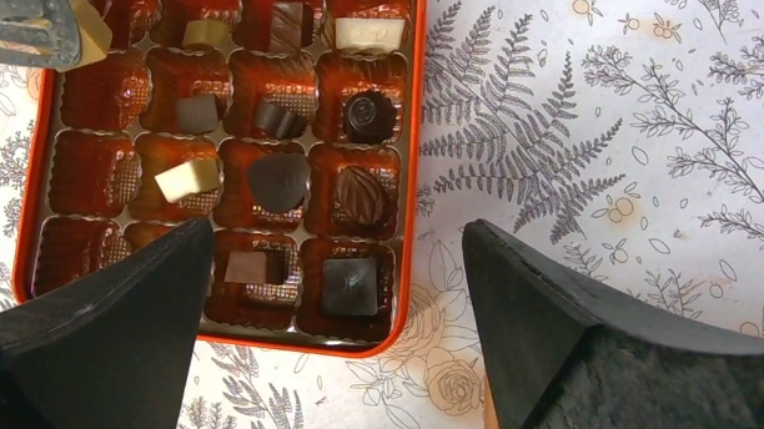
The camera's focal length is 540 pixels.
Quick check: is the ridged round chocolate at 362,200 to the right of the end effector? True or false?
True.

Left or right: which way does the cream-white rectangular chocolate at 189,178 travel to reach the ridged round chocolate at 362,200 in this shot?
right

answer left or right: which way must the glossy orange box at 107,141 move to be horizontally centred in the image?
right

Would moving the gripper ahead by 20 centimetres carry its fingertips past the cream-white rectangular chocolate at 189,178? True or false?
True.

